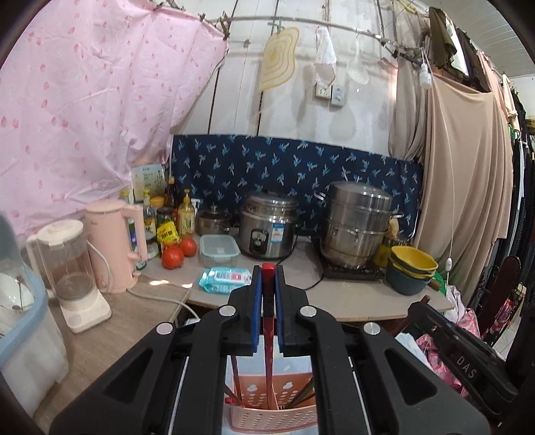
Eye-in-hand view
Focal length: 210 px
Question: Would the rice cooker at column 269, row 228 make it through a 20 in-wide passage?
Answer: Yes

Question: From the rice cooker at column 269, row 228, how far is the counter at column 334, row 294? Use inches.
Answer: 13.9 in

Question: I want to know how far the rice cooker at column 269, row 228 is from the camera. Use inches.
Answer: 31.4 in

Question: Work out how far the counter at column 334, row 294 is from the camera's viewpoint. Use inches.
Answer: 26.0 in

